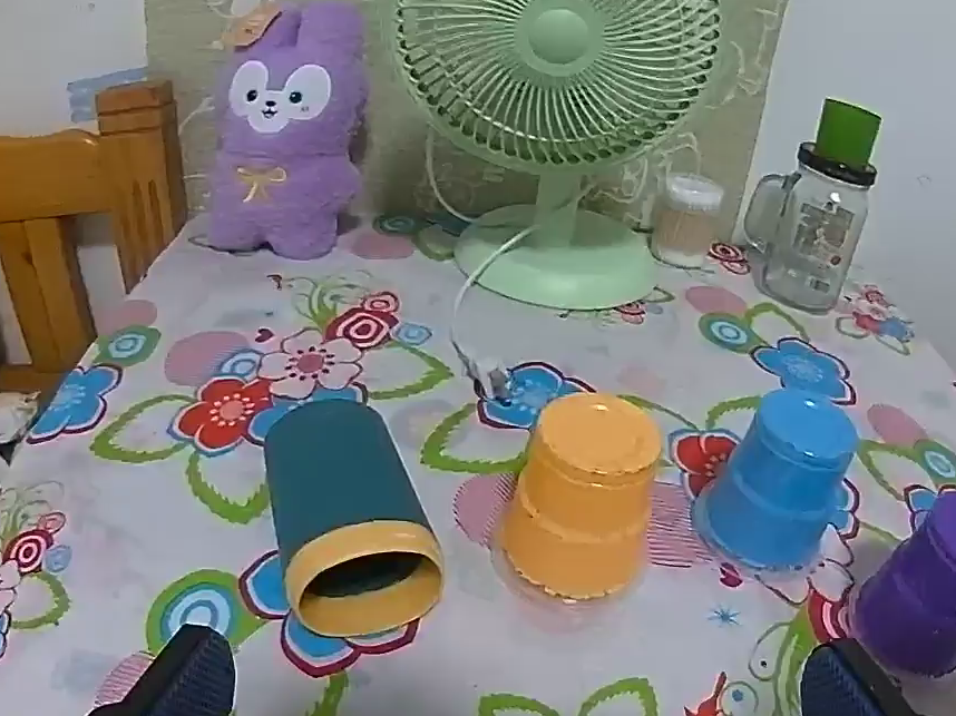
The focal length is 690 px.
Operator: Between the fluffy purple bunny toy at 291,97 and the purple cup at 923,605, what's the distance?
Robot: 55.8cm
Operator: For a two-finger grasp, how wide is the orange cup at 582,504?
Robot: 5.9cm
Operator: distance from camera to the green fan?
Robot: 35.1cm
